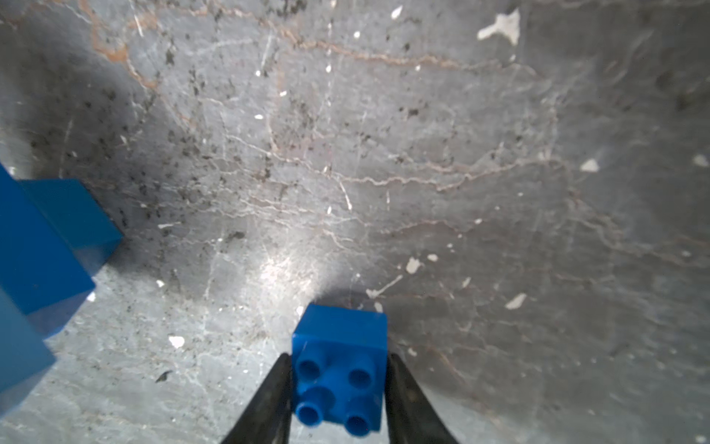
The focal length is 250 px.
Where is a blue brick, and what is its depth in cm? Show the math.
Location: (338, 352)
Endpoints: (293, 366), (384, 375)
Apparent span = √((384 - 293)² + (375 - 366)²) = 91 px
True span ≈ 3.0 cm
Depth = focal length × true span / apparent span = 250 × 3.0 / 91 = 8.2 cm
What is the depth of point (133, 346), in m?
0.123
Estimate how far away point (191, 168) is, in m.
0.098
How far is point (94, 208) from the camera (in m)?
0.107
